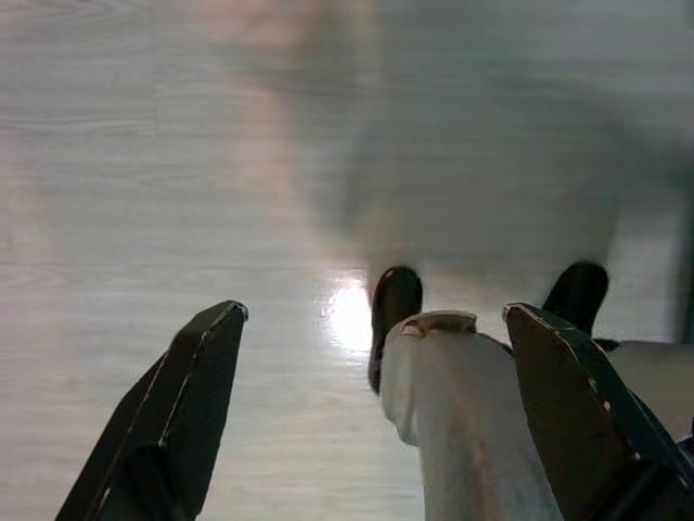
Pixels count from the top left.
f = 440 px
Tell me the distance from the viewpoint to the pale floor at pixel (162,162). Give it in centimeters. 61.2 cm
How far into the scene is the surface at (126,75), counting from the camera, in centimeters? 60.1 cm
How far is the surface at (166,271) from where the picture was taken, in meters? 0.629 m
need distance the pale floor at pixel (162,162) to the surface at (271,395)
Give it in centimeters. 36.9 cm
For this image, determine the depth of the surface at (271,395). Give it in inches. 25.3 in
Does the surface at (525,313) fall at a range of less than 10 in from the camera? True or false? true
